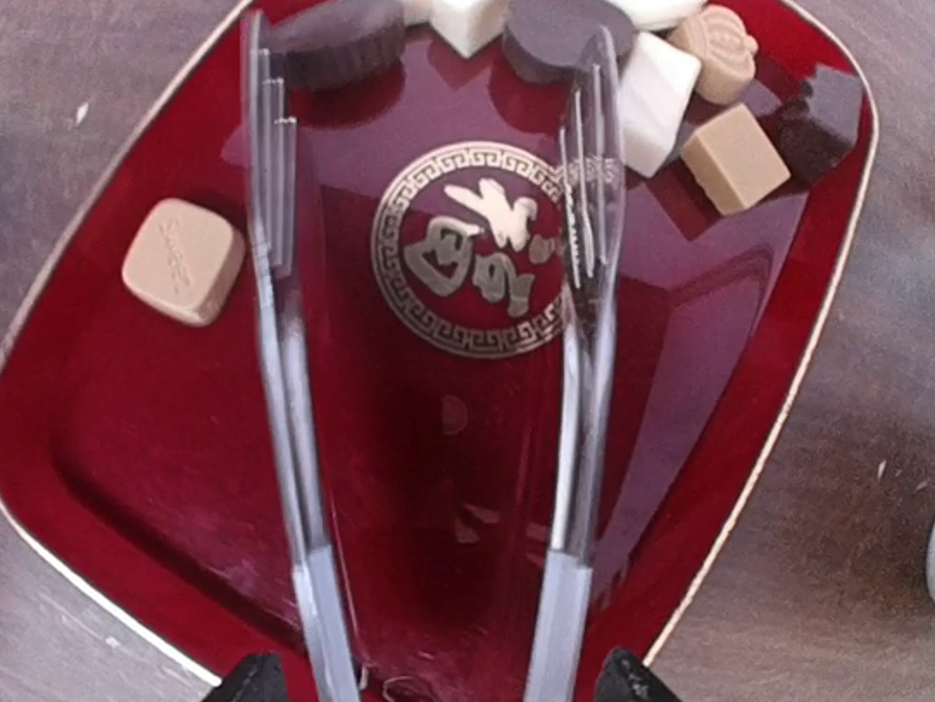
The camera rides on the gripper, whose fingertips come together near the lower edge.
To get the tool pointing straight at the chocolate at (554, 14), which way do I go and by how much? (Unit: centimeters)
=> right 3.0, then up 11.8
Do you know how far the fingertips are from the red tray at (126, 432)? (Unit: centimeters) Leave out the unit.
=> 9.6
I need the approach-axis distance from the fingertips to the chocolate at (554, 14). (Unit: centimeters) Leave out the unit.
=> 8.9
